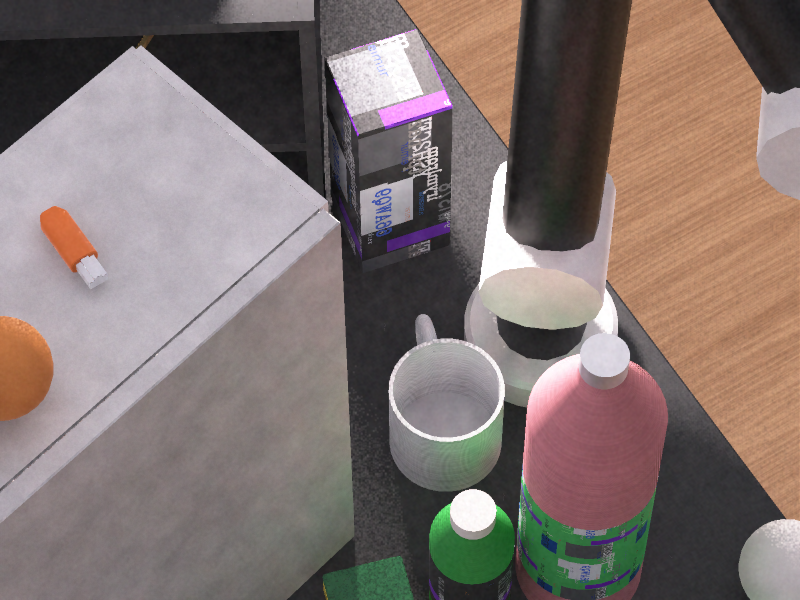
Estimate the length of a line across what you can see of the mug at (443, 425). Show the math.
Physical size ≈ 10.9 cm
Endpoints: (440, 490), (449, 339)
Size in the image = sqrt((449 - 440)^2 + (490 - 339)^2) = 151 px
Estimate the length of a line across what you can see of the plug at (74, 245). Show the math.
Physical size ≈ 1.7 cm
Endpoints: (61, 255), (86, 237)
Size in the image = sqrt((86 - 61)^2 + (255 - 237)^2) = 31 px
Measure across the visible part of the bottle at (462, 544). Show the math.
Physical size ≈ 5.5 cm
Endpoints: (429, 544), (513, 544)
Size in the image = 513 - 429 = 84 px
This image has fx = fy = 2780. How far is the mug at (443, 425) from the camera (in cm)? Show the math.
Distance from the camera = focal length * physical size / size in the image = 2780 * 10.9 / 151 = 200.7 cm
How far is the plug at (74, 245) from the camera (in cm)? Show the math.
Distance from the camera = focal length * physical size / size in the image = 2780 * 1.7 / 31 = 152.5 cm
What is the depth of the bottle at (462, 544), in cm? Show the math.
Distance from the camera = focal length * physical size / size in the image = 2780 * 5.5 / 84 = 182.0 cm
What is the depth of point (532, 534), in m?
1.836
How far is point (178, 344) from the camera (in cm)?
153.7
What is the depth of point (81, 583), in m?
1.625
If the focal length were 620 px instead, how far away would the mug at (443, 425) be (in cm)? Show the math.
Distance from the camera = focal length * physical size / size in the image = 620 * 10.9 / 151 = 44.8 cm
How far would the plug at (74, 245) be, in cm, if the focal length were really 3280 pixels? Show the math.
Distance from the camera = focal length * physical size / size in the image = 3280 * 1.7 / 31 = 179.9 cm
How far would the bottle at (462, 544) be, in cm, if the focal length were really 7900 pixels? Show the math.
Distance from the camera = focal length * physical size / size in the image = 7900 * 5.5 / 84 = 517.3 cm
